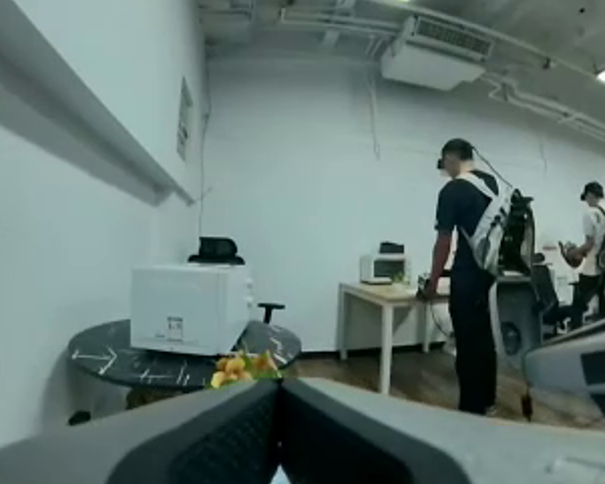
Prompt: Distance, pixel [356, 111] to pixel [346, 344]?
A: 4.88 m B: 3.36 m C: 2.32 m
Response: C

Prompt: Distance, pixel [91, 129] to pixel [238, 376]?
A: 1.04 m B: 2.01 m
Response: A

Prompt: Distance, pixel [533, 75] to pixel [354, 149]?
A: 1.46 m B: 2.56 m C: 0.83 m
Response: B

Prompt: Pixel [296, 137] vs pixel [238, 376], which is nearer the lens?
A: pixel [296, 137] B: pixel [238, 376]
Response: B

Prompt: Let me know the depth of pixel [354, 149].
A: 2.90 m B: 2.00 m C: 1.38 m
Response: A

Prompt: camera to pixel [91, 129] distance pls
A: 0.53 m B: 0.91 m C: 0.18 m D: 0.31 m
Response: B

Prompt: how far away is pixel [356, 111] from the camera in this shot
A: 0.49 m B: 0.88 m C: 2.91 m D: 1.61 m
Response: C

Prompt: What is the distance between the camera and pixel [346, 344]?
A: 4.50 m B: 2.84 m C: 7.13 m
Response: B

